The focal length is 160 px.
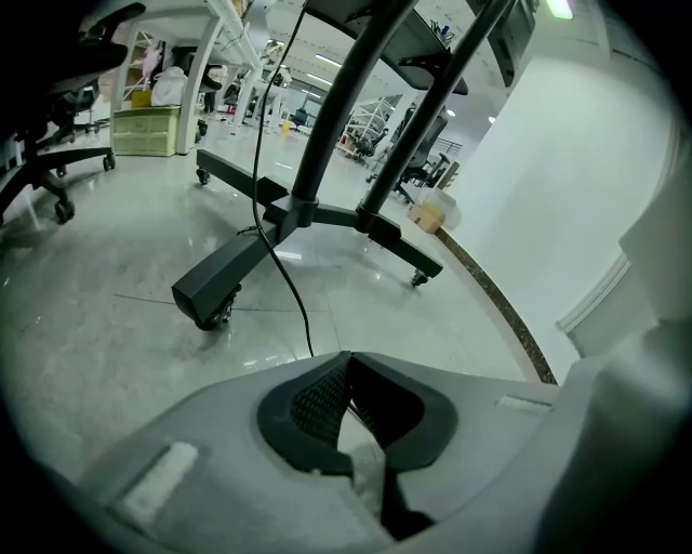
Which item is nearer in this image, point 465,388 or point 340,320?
point 465,388

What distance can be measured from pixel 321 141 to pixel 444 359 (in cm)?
53.1

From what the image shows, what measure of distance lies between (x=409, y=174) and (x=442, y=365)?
5.855ft

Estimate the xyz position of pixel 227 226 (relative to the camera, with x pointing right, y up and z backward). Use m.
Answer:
(-0.282, 0.111, -0.324)

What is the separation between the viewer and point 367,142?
338.7 centimetres

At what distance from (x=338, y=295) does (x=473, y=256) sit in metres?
1.28

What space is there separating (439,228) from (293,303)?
151.1cm

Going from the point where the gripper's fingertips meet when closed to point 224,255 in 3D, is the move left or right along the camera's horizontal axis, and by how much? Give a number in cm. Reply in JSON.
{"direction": "left", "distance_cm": 14.1}

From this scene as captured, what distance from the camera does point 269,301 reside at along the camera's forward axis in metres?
0.26

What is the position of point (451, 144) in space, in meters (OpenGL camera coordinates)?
(3.283, 4.117, -3.853)

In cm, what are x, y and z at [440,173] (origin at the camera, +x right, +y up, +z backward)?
(282.9, 306.7, -414.1)

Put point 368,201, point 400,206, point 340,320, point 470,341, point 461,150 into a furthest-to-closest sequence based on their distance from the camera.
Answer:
point 461,150
point 400,206
point 470,341
point 368,201
point 340,320

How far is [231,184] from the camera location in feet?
1.07

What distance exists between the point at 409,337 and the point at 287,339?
26.3cm

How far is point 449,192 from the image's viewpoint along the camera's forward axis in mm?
1283

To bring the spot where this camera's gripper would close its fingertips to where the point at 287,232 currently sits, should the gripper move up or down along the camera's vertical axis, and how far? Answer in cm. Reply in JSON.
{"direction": "up", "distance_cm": 12.5}

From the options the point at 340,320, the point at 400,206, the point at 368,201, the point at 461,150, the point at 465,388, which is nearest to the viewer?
the point at 465,388

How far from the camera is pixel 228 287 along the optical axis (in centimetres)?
16.0

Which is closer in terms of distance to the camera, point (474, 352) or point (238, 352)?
point (238, 352)

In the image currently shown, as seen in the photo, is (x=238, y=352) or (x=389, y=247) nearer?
(x=238, y=352)

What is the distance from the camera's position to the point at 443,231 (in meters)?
1.33

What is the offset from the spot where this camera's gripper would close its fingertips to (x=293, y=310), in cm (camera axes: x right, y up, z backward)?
(-10.1, -0.9, -15.8)

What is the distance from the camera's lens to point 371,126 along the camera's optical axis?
11.961ft

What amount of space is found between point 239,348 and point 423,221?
4.753 ft

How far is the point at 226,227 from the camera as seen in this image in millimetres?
320

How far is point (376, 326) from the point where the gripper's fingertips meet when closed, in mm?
230

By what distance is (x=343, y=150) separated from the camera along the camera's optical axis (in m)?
3.87
